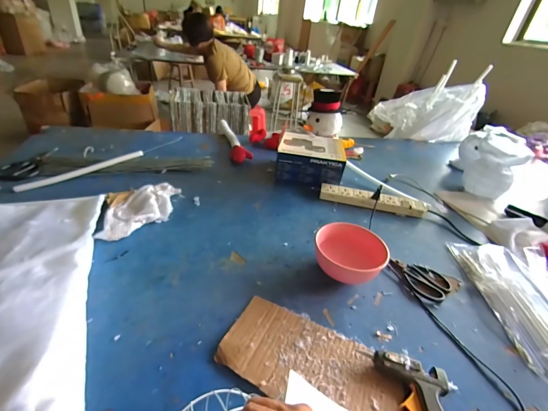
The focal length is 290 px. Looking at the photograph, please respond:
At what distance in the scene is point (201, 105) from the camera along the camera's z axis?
1671 millimetres

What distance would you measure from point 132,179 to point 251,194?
35.9 centimetres

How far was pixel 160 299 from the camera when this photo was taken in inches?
20.67

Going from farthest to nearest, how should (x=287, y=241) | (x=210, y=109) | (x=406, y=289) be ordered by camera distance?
1. (x=210, y=109)
2. (x=287, y=241)
3. (x=406, y=289)

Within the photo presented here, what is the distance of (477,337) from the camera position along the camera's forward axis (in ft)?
1.725

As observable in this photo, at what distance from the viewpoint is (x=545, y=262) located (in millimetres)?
662

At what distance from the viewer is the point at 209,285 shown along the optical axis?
0.563 m

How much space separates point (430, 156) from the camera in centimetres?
127.2

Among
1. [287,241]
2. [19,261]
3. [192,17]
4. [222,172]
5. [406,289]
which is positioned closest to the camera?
[19,261]

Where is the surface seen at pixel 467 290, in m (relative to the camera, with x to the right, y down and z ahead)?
(0.418, 0.183, 0.616)

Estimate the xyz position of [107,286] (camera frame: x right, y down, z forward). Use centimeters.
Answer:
(-31.0, 15.2, 53.2)

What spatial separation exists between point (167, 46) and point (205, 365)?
2.531 meters

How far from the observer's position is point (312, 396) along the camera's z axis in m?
0.356

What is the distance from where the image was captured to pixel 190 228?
695 millimetres

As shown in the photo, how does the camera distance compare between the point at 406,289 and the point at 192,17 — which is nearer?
the point at 406,289

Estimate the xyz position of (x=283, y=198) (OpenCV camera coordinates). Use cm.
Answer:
(2.8, -2.2, 85.7)

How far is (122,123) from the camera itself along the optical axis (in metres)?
2.340

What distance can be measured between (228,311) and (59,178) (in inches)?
24.98

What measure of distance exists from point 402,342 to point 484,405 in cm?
13.1

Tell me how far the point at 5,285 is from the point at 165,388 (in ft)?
0.935

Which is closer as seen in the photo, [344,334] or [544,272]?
[344,334]

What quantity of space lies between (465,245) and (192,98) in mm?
1700

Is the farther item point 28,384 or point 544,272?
point 544,272
